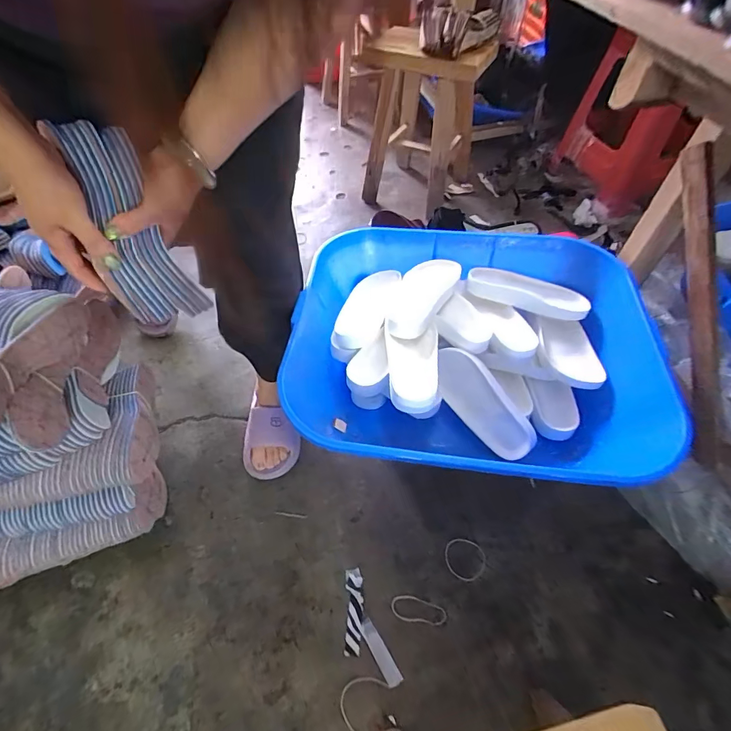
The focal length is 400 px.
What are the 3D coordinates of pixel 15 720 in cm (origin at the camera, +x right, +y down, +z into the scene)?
(-56.3, 57.2, 65.0)

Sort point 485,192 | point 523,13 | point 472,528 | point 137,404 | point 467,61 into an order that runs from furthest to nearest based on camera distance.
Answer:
point 523,13, point 485,192, point 467,61, point 472,528, point 137,404

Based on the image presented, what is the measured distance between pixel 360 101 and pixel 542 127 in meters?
0.79

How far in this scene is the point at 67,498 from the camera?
2.043 ft

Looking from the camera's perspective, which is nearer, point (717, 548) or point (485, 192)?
point (717, 548)

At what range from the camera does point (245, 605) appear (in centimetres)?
74.3

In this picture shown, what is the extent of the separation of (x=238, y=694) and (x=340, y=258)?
0.81m

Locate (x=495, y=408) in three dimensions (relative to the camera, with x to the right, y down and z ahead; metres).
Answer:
(0.223, 0.074, 0.694)

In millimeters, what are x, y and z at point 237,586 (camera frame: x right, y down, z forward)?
(-241, 418, 763)

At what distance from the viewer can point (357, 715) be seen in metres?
0.65

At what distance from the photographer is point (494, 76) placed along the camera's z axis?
1529 millimetres

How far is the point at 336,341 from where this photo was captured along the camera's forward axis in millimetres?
746

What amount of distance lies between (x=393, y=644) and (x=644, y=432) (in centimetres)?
55.1

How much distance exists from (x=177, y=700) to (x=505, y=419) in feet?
2.36

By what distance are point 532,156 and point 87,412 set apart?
1.68 m

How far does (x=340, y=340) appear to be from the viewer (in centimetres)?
74.6

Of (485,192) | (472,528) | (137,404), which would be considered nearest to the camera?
(137,404)

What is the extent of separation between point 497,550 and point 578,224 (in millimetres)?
1140

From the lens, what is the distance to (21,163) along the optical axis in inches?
14.16

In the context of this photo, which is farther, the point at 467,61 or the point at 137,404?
the point at 467,61

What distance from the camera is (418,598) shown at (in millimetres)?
757

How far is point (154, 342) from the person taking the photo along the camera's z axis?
111.4 cm
